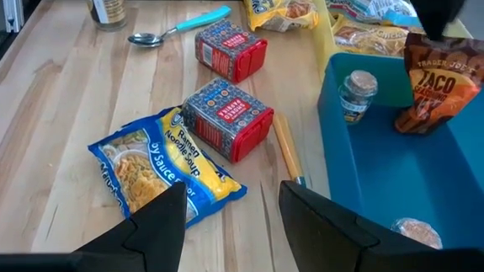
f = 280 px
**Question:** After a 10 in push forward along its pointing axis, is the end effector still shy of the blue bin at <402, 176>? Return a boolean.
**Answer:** False

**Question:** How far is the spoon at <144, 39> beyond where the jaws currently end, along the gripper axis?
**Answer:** Approx. 14.2 in.

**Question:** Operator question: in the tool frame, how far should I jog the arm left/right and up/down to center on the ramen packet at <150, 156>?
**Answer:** 3.0 in left, 1.9 in down.

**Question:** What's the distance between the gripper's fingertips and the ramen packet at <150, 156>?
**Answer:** Approx. 7.3 in.

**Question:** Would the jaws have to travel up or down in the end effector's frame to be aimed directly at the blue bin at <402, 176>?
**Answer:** Down.

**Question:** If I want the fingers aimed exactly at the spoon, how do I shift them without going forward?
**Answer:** 4.7 in left, 2.7 in up.

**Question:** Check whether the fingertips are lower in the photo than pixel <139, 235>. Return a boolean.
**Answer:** False.

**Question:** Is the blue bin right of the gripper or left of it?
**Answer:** Right.

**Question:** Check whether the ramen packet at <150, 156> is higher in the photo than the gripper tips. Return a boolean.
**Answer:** True.

